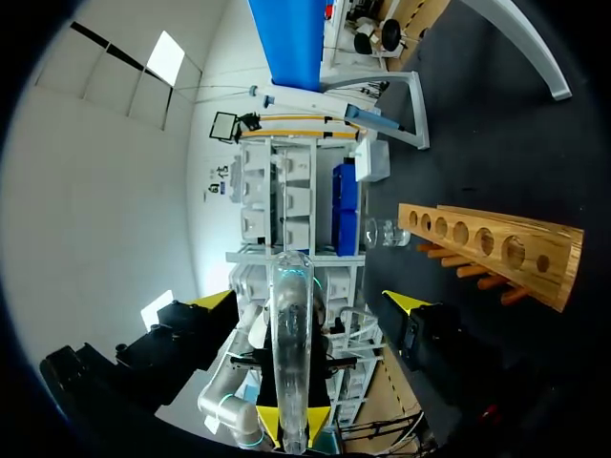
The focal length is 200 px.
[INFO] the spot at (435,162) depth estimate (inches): 11.1
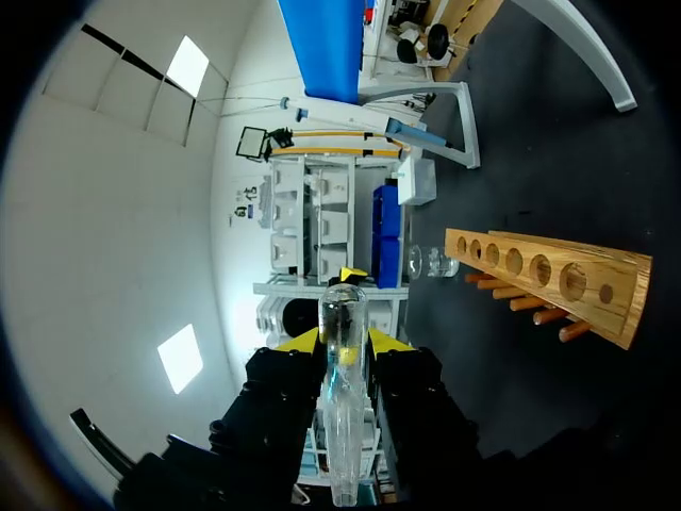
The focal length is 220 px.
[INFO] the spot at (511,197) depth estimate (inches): 8.9
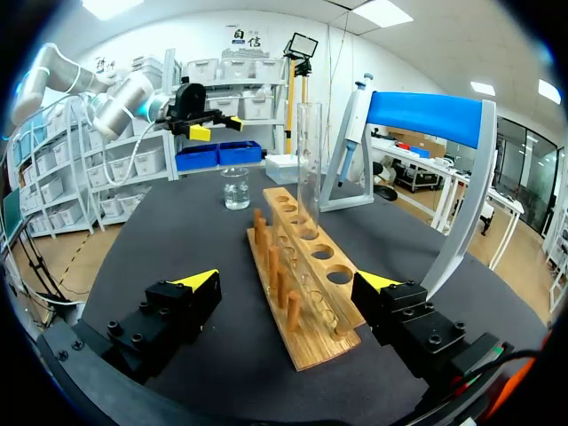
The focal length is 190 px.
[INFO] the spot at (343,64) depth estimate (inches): 83.6
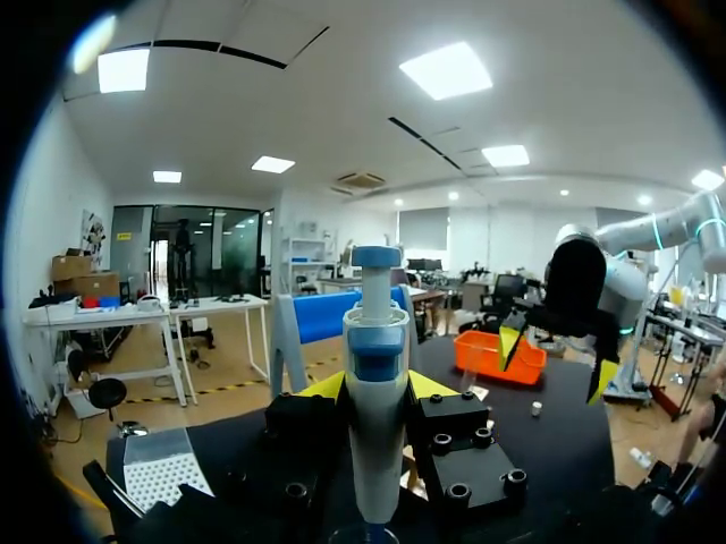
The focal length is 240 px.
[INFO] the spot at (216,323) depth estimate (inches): 130.0
